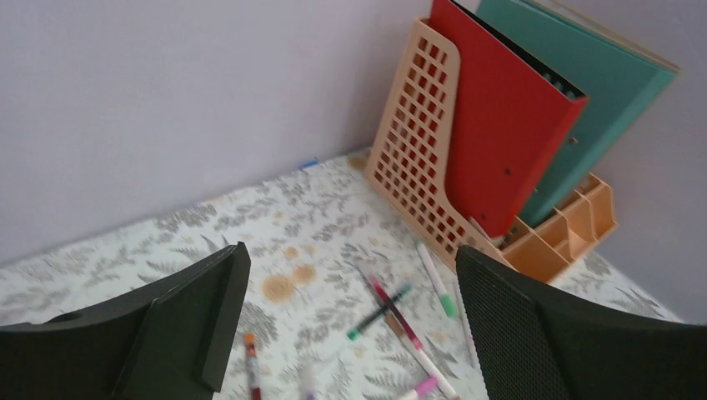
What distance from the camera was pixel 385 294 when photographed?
0.47m

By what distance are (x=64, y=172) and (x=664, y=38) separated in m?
0.80

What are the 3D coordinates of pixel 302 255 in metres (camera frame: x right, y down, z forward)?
(-0.074, 0.072, 0.500)

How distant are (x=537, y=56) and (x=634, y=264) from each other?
1.433ft

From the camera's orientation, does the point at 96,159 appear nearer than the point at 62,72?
No

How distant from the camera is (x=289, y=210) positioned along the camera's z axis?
0.55 metres

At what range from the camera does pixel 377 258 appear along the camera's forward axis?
52.4 cm

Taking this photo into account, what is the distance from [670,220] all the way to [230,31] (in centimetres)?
72.2

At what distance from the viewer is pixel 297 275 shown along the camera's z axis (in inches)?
18.79

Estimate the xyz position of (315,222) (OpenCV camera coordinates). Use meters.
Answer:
(-0.060, 0.029, 0.546)

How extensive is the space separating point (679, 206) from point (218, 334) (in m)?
0.73

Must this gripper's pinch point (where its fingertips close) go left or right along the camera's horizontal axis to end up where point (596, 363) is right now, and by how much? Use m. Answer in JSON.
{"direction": "right", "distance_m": 0.044}

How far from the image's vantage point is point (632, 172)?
0.60 m

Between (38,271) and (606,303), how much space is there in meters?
0.78

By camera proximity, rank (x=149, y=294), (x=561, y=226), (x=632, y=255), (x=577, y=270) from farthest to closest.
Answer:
(x=632, y=255) → (x=577, y=270) → (x=561, y=226) → (x=149, y=294)

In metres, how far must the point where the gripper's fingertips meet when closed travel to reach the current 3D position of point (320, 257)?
0.36

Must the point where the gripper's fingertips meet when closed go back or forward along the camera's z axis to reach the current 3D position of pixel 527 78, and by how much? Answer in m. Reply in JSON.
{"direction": "forward", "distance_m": 0.181}

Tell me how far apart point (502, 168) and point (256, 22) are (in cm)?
32.1

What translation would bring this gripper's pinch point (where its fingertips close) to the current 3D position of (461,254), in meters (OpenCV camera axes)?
(0.044, 0.001, -0.008)

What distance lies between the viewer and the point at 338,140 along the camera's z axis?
2.128ft

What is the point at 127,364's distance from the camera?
71 millimetres

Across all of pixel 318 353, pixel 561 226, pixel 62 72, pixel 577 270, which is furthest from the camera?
pixel 577 270

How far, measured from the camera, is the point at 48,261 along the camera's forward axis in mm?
419

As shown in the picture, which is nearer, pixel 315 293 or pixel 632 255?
pixel 315 293

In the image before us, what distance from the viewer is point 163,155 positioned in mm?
440

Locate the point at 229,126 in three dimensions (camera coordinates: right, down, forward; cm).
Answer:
(-16.7, -10.3, 47.5)

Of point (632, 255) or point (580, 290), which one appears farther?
point (632, 255)
